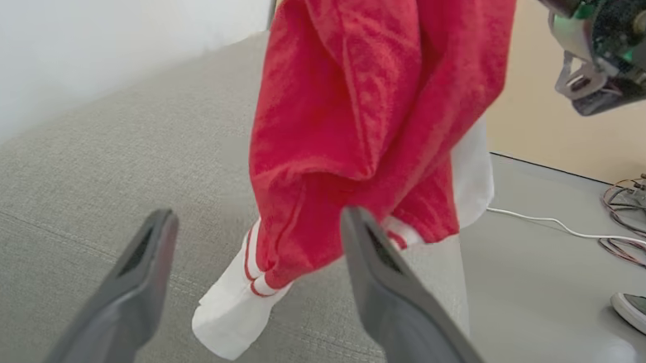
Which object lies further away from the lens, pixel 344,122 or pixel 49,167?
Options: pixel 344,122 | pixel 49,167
pixel 49,167
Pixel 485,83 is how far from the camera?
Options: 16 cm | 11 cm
16 cm
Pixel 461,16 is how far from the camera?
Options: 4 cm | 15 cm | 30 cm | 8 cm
15 cm
